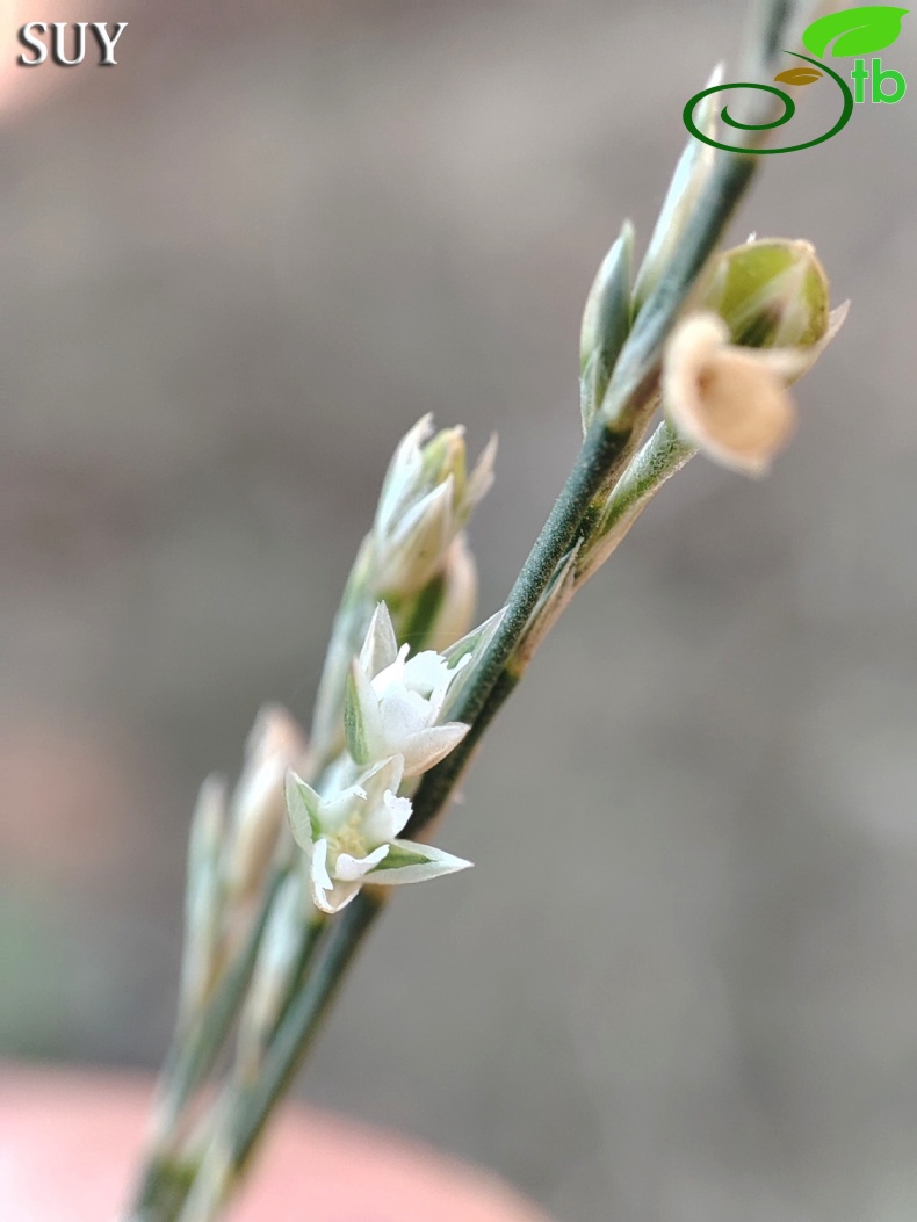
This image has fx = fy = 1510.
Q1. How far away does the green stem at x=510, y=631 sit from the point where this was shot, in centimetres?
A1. 3.3 cm

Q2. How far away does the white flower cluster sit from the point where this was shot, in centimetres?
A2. 3.3 cm

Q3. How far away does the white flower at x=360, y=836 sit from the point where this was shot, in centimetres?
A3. 3.4 cm

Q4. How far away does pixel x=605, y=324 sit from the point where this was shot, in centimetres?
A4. 3.0 cm

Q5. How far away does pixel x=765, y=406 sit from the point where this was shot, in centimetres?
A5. 2.5 cm

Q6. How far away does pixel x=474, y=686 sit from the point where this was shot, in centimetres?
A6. 3.4 cm

